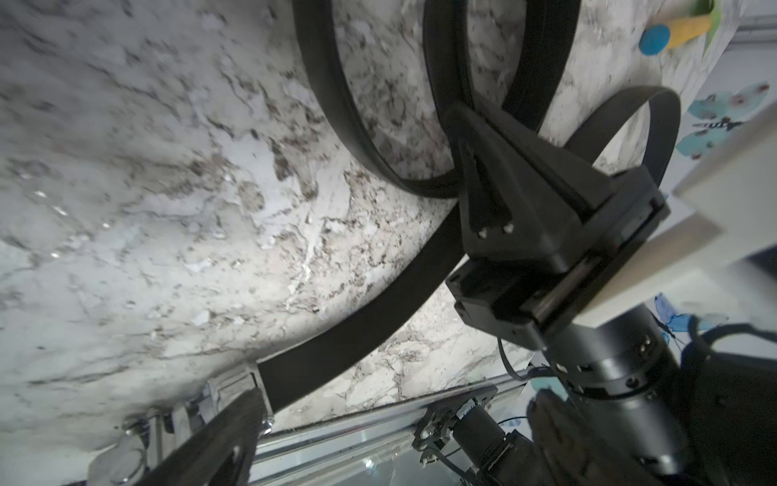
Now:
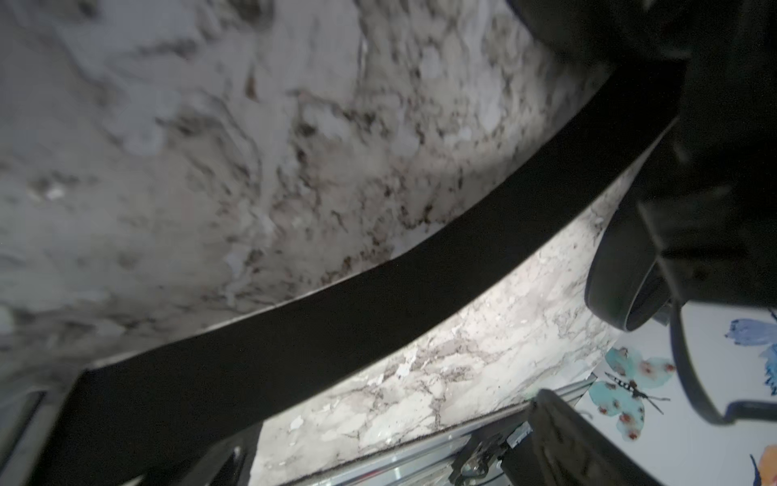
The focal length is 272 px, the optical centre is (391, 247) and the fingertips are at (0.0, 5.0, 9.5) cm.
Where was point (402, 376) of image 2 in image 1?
[373, 355]
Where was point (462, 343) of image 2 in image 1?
[411, 333]
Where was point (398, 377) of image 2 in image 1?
[370, 355]
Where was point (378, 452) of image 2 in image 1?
[358, 413]
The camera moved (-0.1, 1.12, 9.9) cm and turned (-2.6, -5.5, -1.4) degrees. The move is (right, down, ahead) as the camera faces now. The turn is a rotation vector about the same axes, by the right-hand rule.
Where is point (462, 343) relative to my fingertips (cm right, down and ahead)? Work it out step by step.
Match in image 1: (411, 333)
Lens distortion: small
With the camera's turn undone = (411, 333) rotated by (2.6, 5.5, 1.4) degrees = (435, 321)
Disparity in x = 435 - 462 = -27 px
Pixels from centre = 435 - 391 = 44 px
Depth = (focal length × move right - pixels from centre × move ahead) / disparity = (272 × (-0.1) - 44 × 9.9) / (-27) = (-27.2 - 435.6) / (-27) = -462.8 / (-27) = 17.1 cm
Right of the camera ≈ 4.4 cm
Down from the camera ≈ 5.6 cm
From the fingertips = (right, down, depth) - fingertips = (4.4, 5.6, 17.1) - (0.0, 5.0, 9.5) = (4.4, 0.6, 7.6) cm
Between the fingers? no
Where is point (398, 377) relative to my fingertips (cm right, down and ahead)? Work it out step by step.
Match in image 1: (370, 355)
Lens distortion: small
With the camera's turn undone = (370, 355) rotated by (2.6, 5.5, 1.4) degrees = (394, 340)
Disparity in y = 340 - 377 = -37 px
Pixels from centre = 340 - 247 = 93 px
Depth = (focal length × move down - pixels from centre × move ahead) / disparity = (272 × 1.12 - 93 × 9.9) / (-37) = (304.64 - 920.7) / (-37) = -616.06 / (-37) = 16.7 cm
Right of the camera ≈ 0.4 cm
Down from the camera ≈ 7.4 cm
From the fingertips = (right, down, depth) - fingertips = (0.4, 7.4, 16.7) - (0.0, 5.0, 9.5) = (0.4, 2.4, 7.2) cm
Between the fingers? no
